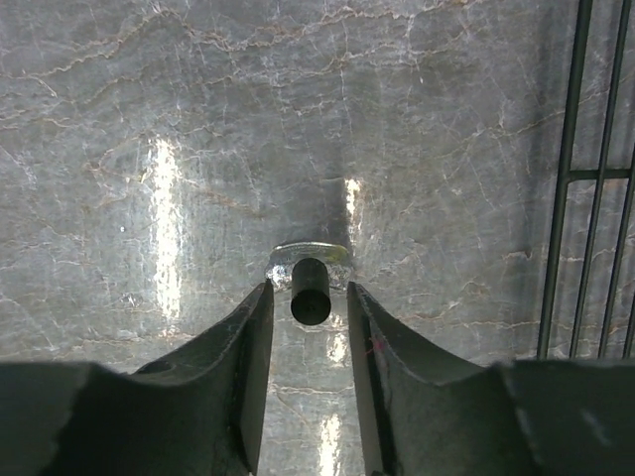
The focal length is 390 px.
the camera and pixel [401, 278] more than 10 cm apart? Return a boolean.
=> true
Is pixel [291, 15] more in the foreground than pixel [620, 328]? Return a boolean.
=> true
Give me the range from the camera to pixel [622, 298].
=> roughly 21.1 cm
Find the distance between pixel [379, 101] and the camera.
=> roughly 18.4 cm
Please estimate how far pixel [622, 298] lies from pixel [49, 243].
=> roughly 30.6 cm
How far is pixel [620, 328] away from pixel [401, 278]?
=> roughly 13.0 cm
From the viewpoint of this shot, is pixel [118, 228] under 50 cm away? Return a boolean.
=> true
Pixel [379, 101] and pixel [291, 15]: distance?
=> roughly 5.5 cm
